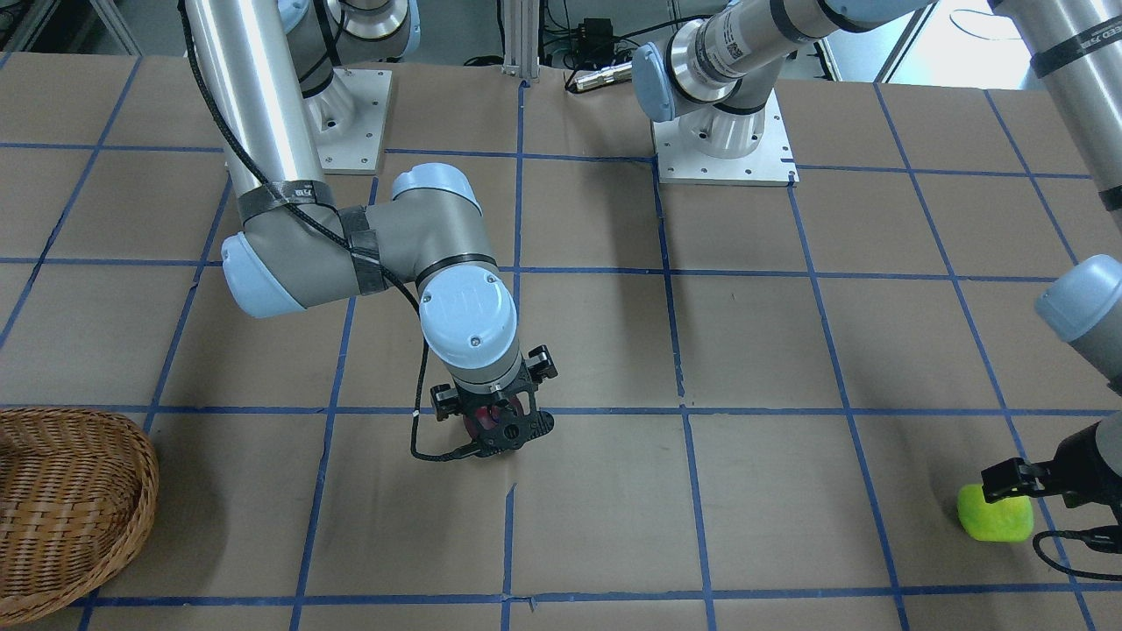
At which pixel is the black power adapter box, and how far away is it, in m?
(592, 42), 2.239 m
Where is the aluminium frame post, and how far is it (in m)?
(521, 49), 1.145 m
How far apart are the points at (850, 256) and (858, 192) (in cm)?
15.1
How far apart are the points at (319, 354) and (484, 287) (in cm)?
48.9
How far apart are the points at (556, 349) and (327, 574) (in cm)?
41.5
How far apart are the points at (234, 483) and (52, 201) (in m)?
0.610
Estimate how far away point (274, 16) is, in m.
0.536
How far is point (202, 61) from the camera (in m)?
0.521
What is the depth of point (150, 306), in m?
0.906
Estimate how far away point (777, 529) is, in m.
0.792
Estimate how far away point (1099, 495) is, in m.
0.588
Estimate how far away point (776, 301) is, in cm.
96.8
